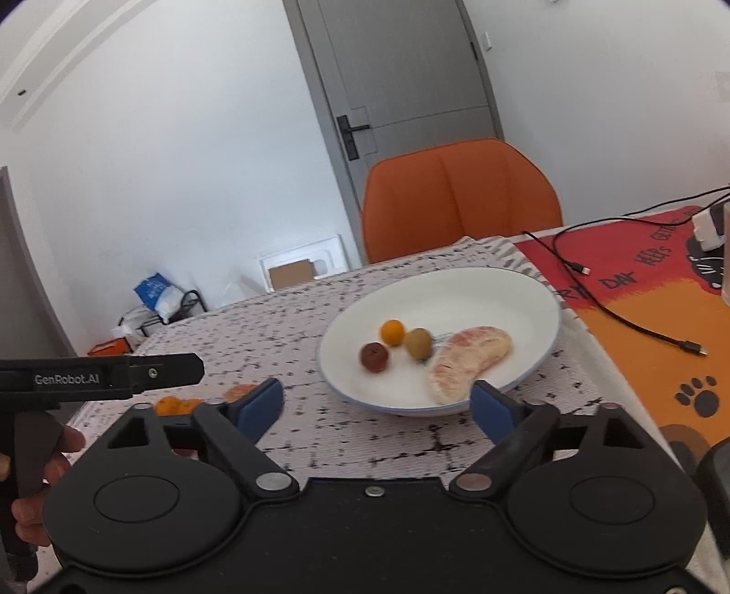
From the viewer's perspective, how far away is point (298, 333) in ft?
1.34

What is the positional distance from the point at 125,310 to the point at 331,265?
1566 millimetres

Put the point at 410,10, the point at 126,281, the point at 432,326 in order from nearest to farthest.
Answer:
the point at 432,326
the point at 410,10
the point at 126,281

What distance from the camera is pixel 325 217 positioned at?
5.685 ft

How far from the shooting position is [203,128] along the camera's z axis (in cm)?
151.0

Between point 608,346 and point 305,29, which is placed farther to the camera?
point 305,29

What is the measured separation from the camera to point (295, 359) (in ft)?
1.17

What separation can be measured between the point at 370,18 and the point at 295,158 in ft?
2.80

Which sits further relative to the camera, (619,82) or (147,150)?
(147,150)

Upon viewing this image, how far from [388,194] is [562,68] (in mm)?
775

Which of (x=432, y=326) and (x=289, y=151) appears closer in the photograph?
(x=432, y=326)

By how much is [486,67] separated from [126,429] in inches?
74.22

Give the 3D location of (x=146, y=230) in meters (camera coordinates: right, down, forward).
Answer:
(-1.414, -0.439, 1.738)

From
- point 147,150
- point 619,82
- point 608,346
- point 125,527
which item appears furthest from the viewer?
point 147,150

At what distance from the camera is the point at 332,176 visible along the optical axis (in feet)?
5.39

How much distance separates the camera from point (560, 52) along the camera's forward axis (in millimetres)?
752

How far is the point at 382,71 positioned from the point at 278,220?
955mm

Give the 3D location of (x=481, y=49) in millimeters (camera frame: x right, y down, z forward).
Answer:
(538, -1269, 1310)

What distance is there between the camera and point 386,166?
0.77 meters

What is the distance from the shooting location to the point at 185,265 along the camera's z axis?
1.84 meters

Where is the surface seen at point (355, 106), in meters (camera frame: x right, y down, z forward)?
(-0.097, -0.962, 1.488)

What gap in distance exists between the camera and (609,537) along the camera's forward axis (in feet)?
0.11

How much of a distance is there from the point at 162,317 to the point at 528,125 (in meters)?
2.24
